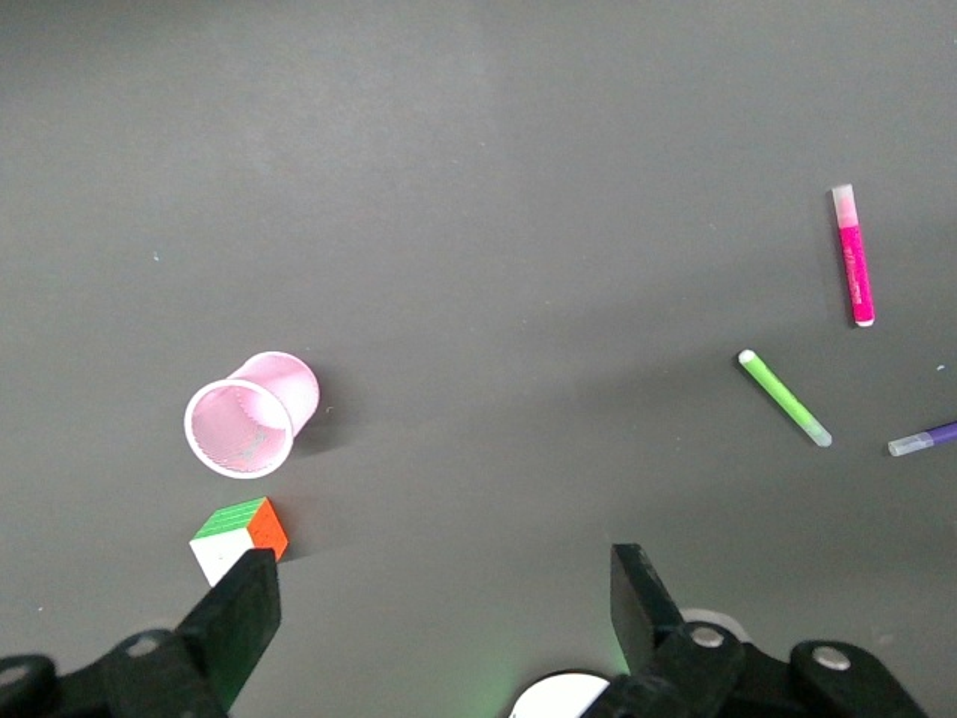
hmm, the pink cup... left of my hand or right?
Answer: left
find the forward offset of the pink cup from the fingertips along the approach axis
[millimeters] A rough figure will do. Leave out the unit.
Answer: 384
